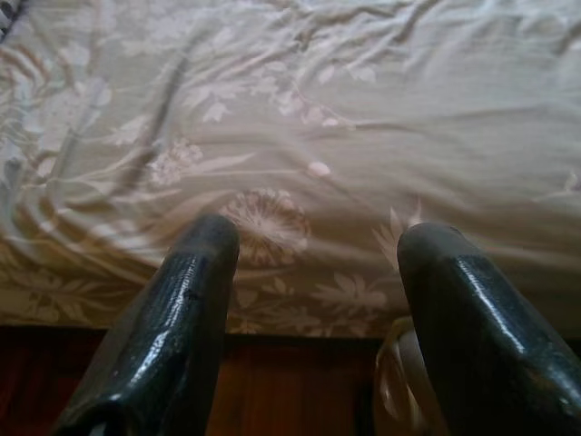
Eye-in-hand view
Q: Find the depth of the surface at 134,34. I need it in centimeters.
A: 51cm.
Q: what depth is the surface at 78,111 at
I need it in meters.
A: Looks like 0.43m.
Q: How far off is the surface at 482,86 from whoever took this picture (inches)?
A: 15in, roughly.
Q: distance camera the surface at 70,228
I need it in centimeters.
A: Around 37cm.
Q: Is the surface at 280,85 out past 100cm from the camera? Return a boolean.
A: false
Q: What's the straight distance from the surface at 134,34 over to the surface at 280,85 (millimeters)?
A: Straight line: 240mm.
